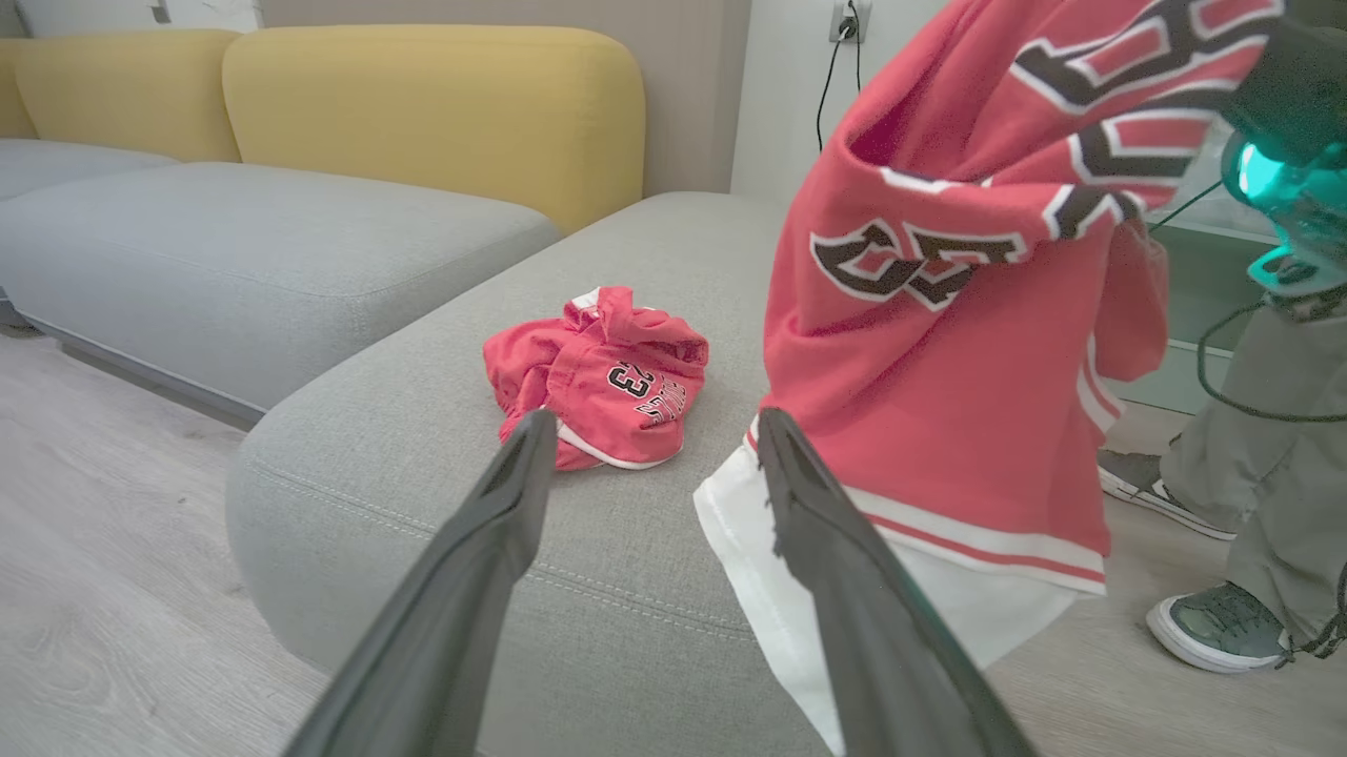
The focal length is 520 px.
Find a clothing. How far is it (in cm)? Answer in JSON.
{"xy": [605, 364], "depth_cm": 38.6}
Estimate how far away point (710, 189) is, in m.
1.30
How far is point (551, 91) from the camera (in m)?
1.04
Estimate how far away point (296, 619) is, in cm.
43.9
